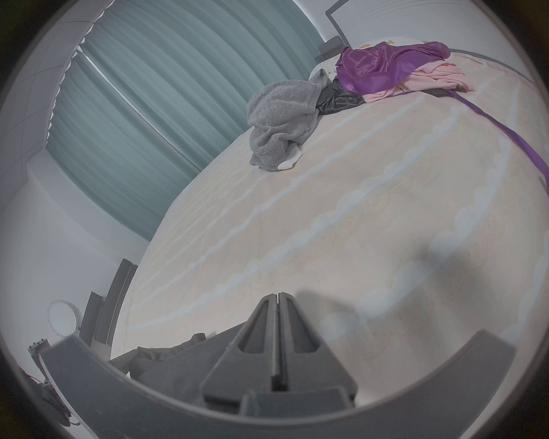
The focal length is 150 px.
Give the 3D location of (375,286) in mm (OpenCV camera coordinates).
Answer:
(62, 41, 76)

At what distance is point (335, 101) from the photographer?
9.87 inches

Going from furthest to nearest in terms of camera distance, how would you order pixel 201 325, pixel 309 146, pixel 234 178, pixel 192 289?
pixel 234 178
pixel 309 146
pixel 192 289
pixel 201 325

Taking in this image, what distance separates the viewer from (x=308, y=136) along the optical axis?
25.4 centimetres

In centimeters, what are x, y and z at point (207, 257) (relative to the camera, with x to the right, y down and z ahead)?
(-10.4, 5.8, 21.5)

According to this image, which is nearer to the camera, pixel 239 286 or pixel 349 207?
pixel 349 207

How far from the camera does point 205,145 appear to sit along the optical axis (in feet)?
4.152

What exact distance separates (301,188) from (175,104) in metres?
1.553

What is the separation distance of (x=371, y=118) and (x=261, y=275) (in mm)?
266

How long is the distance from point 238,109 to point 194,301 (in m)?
1.447

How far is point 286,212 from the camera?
0.541 feet

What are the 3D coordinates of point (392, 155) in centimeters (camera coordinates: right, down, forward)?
(11.9, -6.5, 11.8)

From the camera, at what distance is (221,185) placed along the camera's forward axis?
0.403 metres

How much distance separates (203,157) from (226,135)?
12.86 inches

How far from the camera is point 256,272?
0.461 feet

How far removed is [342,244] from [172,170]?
1.786m

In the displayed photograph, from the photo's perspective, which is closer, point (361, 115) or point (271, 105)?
point (361, 115)

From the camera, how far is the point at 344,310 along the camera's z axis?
7.9 centimetres

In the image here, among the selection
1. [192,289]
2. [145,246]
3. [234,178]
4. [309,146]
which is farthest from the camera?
[145,246]

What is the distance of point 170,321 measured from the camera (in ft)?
0.584

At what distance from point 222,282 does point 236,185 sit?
0.222m

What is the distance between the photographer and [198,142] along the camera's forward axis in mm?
1233

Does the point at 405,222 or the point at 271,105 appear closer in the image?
the point at 405,222
